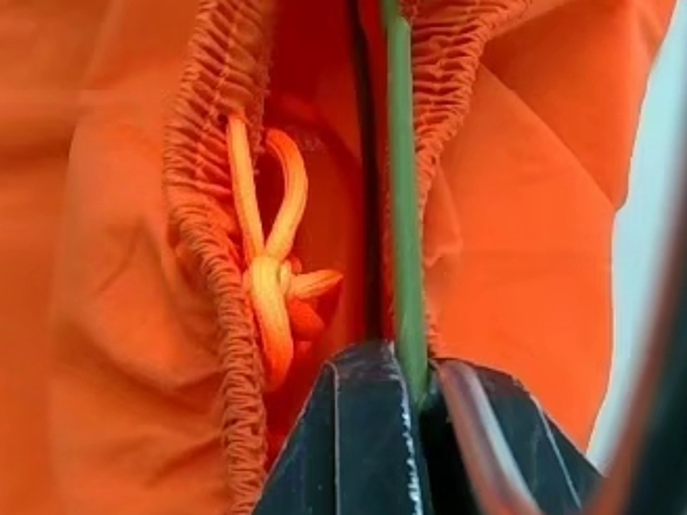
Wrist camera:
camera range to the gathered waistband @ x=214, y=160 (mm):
121
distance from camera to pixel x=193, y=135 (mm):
120
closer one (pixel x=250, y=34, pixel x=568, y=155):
pixel x=250, y=34
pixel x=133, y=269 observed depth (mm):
127
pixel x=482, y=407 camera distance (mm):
76
